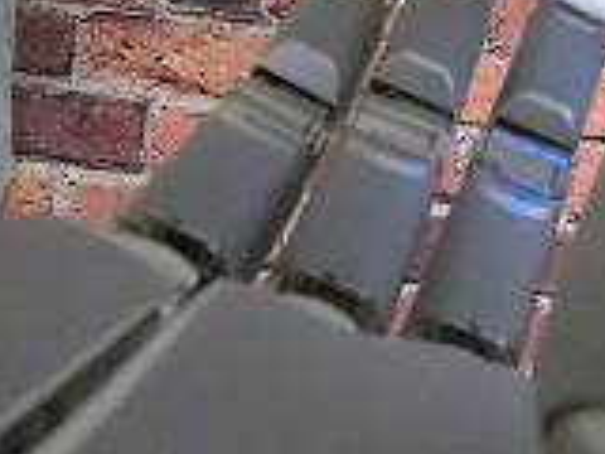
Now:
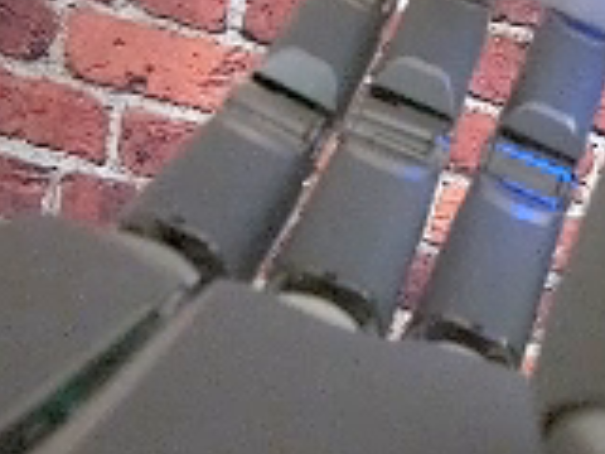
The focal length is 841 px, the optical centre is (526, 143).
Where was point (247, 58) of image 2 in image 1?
hidden
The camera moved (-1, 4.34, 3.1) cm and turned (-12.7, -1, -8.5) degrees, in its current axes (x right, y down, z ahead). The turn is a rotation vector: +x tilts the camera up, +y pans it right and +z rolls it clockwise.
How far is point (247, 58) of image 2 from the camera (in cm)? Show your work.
Match in image 1: hidden, so can't triangulate
Estimated depth ≈ 75.5 cm
